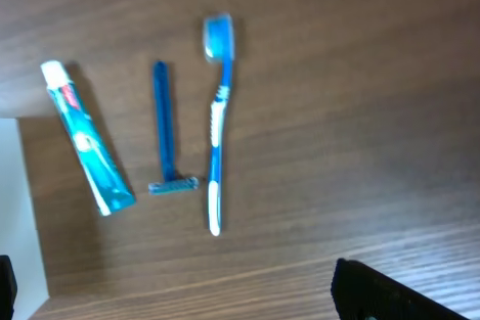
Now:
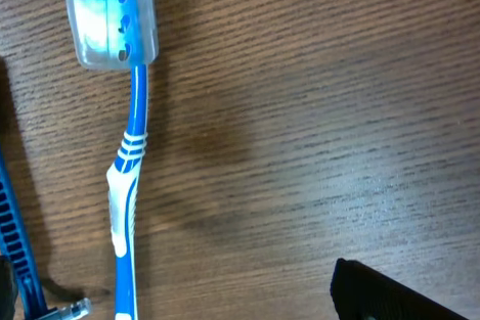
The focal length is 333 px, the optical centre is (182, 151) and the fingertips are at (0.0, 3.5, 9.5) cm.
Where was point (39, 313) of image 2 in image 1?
[171, 182]
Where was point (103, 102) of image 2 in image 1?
[210, 80]
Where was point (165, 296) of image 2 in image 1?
[234, 181]
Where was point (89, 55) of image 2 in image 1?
[210, 51]
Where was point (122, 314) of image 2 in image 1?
[213, 181]
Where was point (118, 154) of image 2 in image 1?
[216, 96]
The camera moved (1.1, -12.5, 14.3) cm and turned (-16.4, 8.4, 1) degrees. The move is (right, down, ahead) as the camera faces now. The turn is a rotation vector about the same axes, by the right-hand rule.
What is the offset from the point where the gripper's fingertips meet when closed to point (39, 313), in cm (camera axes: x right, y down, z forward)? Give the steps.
Match in image 1: (171, 182)
Lens distortion: small
With the camera's turn undone = (171, 182) rotated by (16.4, -8.4, -1) degrees = (120, 86)
Disparity in y = 86 - 313 = -227 px
Pixels from centre = 86 - 151 = -65 px
Depth = (focal length * move down - pixels from centre * move ahead) / disparity = (333 * (-12.5) - (-65) * 14.3) / (-227) = (-4162.5 - (-929.5)) / (-227) = -3233 / (-227) = 14.2 cm
Right of the camera = (x - centre x) * depth / focal length = (39 - 182) * 14.2 / 333 = -6.1 cm
Down from the camera = (y - centre y) * depth / focal length = (313 - 151) * 14.2 / 333 = 6.9 cm
From the fingertips = (right, down, depth) - fingertips = (-6.1, 6.9, 14.2) - (0.0, 3.5, 9.5) = (-6.1, 3.4, 4.7) cm
Between the fingers? no
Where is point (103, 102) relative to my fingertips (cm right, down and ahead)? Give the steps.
Match in image 1: (210, 80)
Lens distortion: small
With the camera's turn undone = (210, 80) rotated by (16.4, -8.4, -1) degrees = (159, -29)
Disparity in y = -29 - 102 = -131 px
Pixels from centre = -29 - 151 = -180 px
Depth = (focal length * move down - pixels from centre * move ahead) / disparity = (333 * (-12.5) - (-180) * 14.3) / (-131) = (-4162.5 - (-2574)) / (-131) = -1588.5 / (-131) = 12.1 cm
Right of the camera = (x - centre x) * depth / focal length = (103 - 182) * 12.1 / 333 = -2.9 cm
Down from the camera = (y - centre y) * depth / focal length = (102 - 151) * 12.1 / 333 = -1.8 cm
From the fingertips = (right, down, depth) - fingertips = (-2.9, -1.8, 12.1) - (0.0, 3.5, 9.5) = (-2.9, -5.3, 2.6) cm
Between the fingers? no
